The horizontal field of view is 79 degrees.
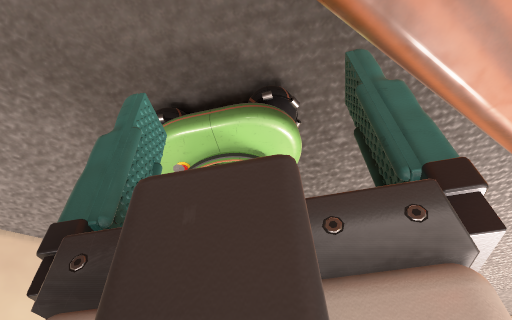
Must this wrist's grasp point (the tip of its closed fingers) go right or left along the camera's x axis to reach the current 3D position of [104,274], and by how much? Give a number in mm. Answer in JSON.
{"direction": "left", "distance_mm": 31}

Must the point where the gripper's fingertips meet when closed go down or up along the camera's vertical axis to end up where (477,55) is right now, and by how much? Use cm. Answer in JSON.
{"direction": "up", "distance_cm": 6.9}

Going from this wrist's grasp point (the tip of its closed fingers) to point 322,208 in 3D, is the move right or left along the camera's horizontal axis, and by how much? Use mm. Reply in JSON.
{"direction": "right", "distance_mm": 19}

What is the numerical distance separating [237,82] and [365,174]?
0.823 meters

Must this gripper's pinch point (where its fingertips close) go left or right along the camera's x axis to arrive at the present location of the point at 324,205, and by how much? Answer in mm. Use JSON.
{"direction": "right", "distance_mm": 20}

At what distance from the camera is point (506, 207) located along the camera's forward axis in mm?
1876

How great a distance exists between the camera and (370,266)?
2.40 inches

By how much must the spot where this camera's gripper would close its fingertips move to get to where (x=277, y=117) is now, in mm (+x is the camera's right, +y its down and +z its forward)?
(71, -101, 814)

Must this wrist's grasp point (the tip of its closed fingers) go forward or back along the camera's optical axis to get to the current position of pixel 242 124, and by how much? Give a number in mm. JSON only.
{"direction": "forward", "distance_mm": 801}

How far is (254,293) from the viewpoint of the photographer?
40mm

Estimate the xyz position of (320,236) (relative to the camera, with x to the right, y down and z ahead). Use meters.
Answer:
(0.014, 0.017, 0.068)

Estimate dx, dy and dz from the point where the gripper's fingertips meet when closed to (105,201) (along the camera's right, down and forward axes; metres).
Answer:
(-0.046, 0.045, -0.052)

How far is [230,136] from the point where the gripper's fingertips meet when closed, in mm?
833

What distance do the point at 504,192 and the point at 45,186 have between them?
7.866ft

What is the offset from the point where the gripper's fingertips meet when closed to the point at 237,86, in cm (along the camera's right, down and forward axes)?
(-6.5, -24.1, 100.1)

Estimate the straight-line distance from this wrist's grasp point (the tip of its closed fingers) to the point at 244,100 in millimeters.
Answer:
1064

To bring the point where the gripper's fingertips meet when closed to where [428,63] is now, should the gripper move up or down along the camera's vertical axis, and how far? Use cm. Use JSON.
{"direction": "up", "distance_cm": 6.2}

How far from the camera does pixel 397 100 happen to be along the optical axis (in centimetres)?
10.8

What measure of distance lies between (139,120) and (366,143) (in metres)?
0.099

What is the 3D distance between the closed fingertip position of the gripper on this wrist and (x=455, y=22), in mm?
234
